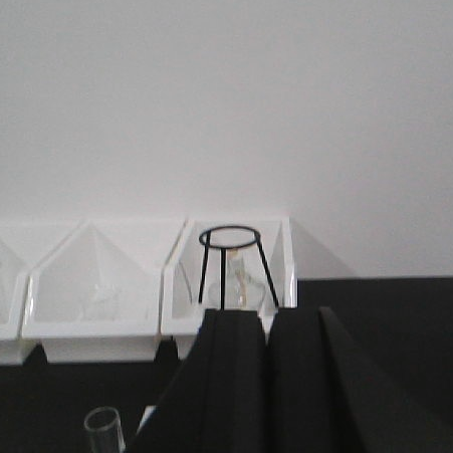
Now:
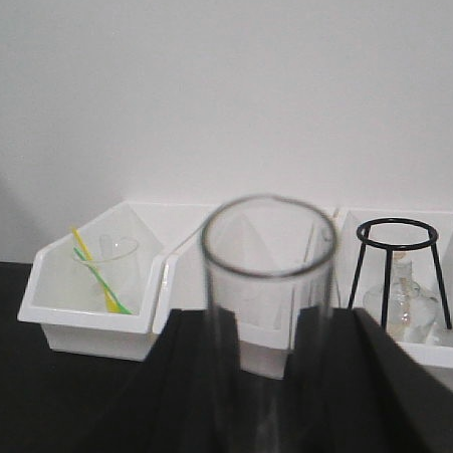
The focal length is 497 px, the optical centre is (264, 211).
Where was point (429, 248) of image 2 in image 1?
[256, 247]
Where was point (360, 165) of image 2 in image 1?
[202, 182]
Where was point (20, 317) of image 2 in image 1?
out of view
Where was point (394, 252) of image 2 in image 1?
[227, 252]
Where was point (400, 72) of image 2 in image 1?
[227, 108]
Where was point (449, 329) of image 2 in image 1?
[276, 307]
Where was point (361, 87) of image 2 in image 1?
[198, 119]
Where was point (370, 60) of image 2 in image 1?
[203, 97]
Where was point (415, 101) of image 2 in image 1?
[241, 131]
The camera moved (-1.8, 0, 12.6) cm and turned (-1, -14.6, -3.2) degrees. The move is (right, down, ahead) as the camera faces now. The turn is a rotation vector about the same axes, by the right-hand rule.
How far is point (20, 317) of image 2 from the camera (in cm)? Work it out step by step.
In image 1: out of view, so can't triangulate
Depth by eye ≈ 54.3 cm
